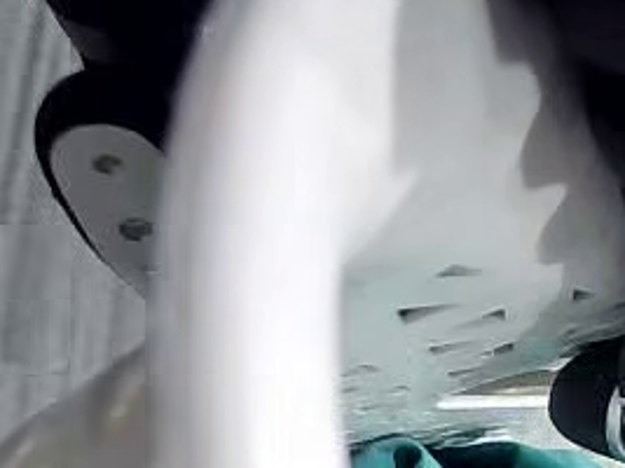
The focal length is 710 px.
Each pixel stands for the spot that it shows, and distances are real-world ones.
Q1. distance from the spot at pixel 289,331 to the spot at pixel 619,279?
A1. 4.9 centimetres

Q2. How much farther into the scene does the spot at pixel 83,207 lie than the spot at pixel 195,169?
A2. 5.2 centimetres

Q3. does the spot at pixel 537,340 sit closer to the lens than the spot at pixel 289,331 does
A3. nope

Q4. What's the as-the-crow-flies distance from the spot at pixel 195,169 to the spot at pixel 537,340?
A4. 6.5 centimetres

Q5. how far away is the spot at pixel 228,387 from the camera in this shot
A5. 4.9 centimetres

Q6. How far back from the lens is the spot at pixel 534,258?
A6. 7.6 centimetres

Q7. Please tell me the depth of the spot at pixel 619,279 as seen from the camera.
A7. 8.1 centimetres

